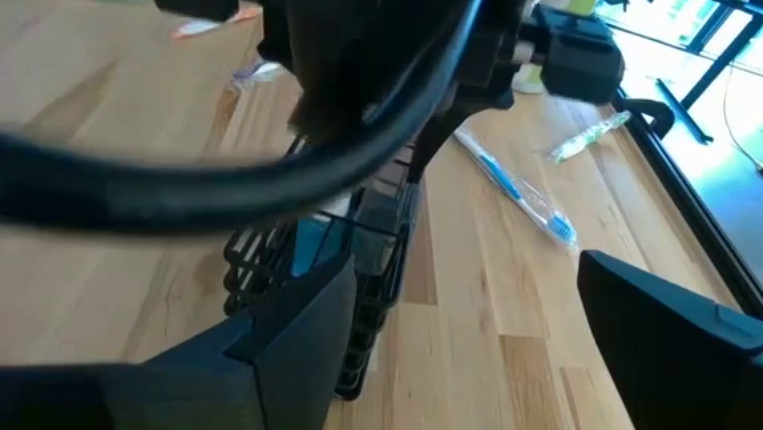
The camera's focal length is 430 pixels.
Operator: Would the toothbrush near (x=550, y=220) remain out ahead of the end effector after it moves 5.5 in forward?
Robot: yes
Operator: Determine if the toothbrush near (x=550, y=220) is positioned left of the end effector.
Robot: no
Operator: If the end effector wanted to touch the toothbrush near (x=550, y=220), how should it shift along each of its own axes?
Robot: 3.8 in right / 4.2 in down / 10.4 in forward
